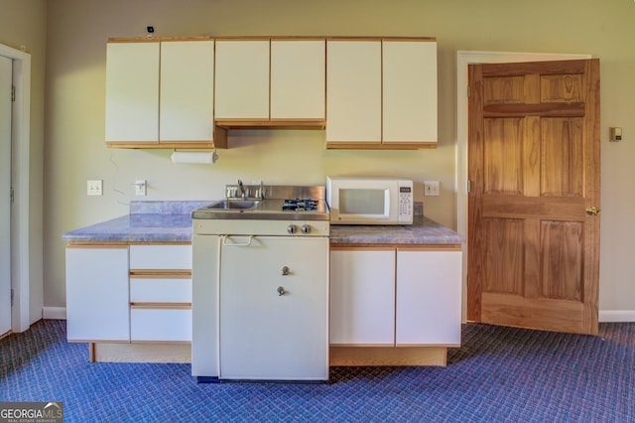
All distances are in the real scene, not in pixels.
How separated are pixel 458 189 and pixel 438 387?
4.72 feet

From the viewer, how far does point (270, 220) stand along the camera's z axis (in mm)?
1895

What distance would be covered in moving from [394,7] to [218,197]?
1.98 metres

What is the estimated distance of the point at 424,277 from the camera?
2018 millimetres

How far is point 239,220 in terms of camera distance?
6.22ft

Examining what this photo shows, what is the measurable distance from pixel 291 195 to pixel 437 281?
121 cm

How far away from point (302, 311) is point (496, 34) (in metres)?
2.51

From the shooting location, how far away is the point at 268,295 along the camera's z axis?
192 centimetres

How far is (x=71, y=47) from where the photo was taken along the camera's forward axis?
263 centimetres

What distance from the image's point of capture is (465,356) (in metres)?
2.25

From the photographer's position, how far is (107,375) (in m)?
2.02

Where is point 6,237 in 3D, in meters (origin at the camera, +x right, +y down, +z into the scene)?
(-2.21, 0.19, 2.45)

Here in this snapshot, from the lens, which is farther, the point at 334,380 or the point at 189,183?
the point at 189,183

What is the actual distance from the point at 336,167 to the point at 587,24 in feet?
7.27

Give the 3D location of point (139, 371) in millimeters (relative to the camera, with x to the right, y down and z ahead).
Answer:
(-1074, 966, 2076)

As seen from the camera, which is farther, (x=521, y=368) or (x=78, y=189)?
(x=78, y=189)

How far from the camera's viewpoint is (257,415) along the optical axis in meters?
1.72

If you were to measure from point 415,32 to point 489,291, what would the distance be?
2078 millimetres

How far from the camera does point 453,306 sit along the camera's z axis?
2.03 metres

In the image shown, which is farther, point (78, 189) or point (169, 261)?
point (78, 189)

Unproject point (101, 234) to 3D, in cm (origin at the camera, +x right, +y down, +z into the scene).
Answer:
(-126, 14, 202)
